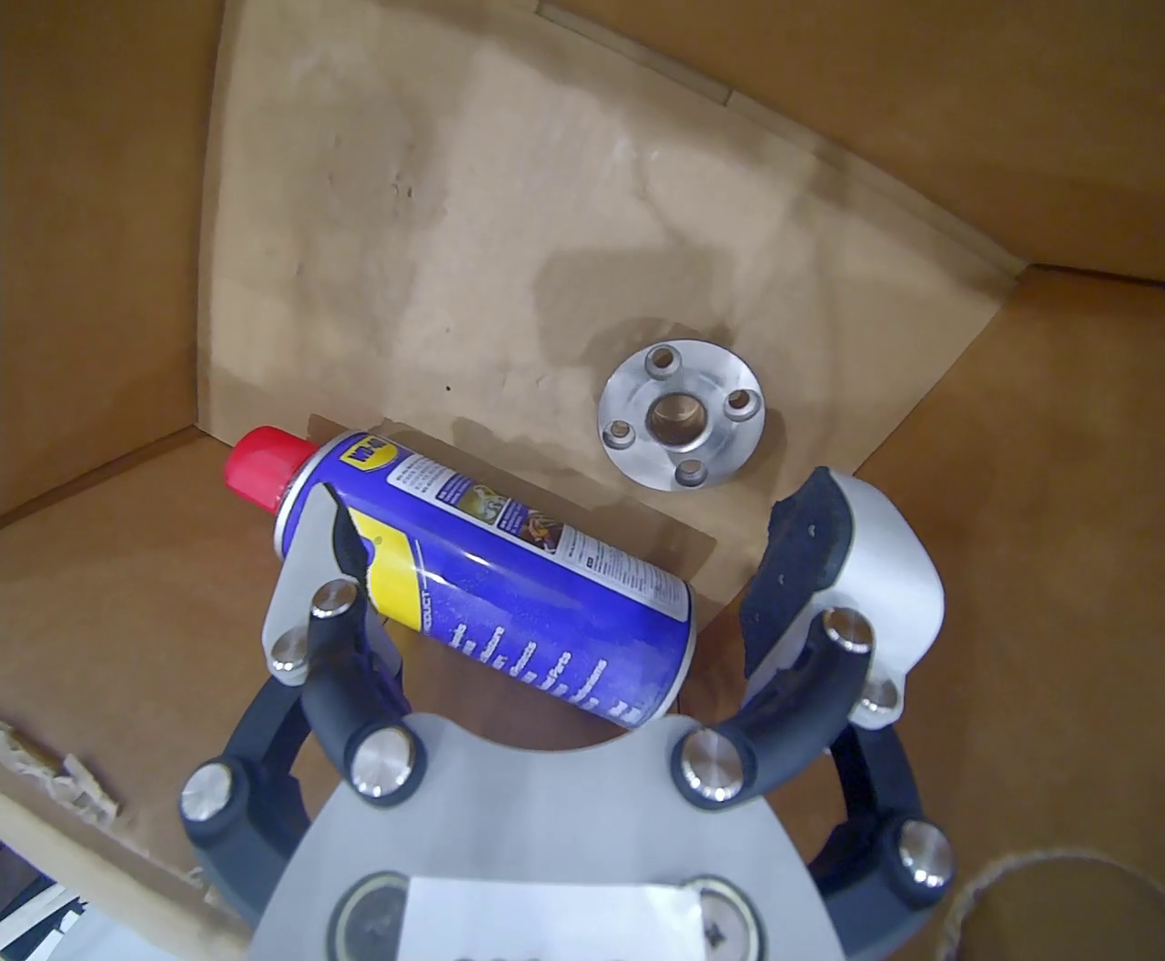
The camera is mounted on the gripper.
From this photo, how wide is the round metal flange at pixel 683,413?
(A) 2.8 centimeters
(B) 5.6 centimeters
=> B
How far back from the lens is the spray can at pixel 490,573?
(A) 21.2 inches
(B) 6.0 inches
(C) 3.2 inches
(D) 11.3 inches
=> B
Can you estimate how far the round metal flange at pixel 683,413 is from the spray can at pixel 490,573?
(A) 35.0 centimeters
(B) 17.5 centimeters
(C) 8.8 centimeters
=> C
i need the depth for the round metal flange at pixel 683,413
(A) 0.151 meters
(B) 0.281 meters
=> A
